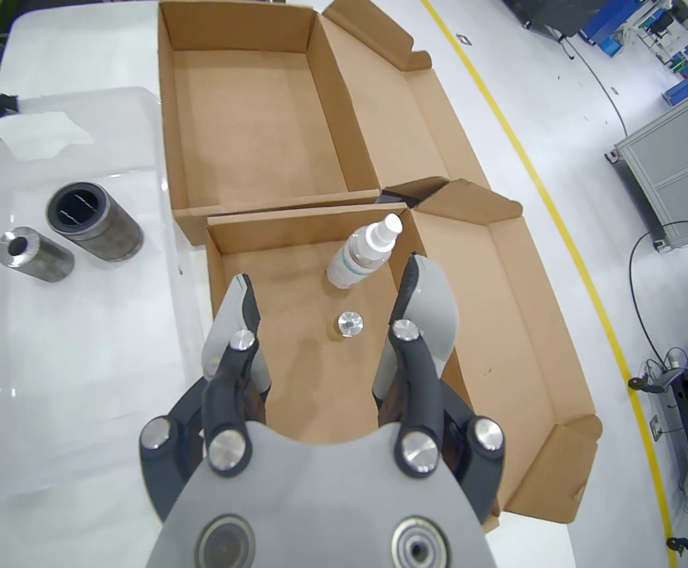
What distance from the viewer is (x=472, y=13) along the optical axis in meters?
2.118

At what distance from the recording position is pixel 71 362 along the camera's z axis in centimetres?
23.2

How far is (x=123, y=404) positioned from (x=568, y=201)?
229.4 centimetres

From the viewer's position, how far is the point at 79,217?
0.230 m

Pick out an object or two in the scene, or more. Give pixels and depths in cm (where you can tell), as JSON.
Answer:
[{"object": "spray bottle", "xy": [365, 253], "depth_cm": 21.8}, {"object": "clear tray", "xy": [81, 350]}]

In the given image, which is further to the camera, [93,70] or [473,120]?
[473,120]

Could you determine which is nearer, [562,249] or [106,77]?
[106,77]

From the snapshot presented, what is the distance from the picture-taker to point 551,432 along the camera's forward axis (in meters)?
0.323

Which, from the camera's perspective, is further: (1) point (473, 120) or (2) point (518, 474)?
(1) point (473, 120)

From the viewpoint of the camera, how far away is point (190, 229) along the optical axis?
24.9 cm

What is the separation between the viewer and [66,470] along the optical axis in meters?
0.207

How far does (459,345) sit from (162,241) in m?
0.337

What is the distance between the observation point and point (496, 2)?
244.7 cm

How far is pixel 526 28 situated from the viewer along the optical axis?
2.441 m

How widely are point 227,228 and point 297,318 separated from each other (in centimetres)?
12.0

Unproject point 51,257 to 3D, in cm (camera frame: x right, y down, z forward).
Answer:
(-26.2, -1.5, 22.4)

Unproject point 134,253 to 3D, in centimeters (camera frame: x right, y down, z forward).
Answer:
(-21.5, -2.1, 27.0)

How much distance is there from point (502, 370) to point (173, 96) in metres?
0.533
